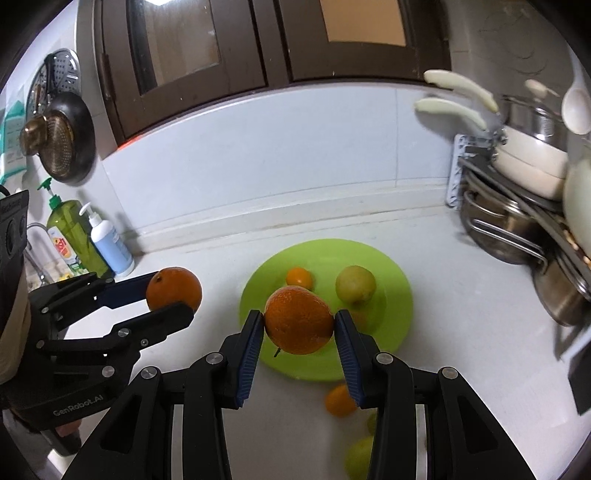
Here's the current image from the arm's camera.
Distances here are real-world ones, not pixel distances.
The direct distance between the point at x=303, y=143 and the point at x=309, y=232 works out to 16 centimeters.
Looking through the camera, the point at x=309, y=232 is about 42 centimeters away.
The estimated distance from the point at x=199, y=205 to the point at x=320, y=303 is 39 centimeters.
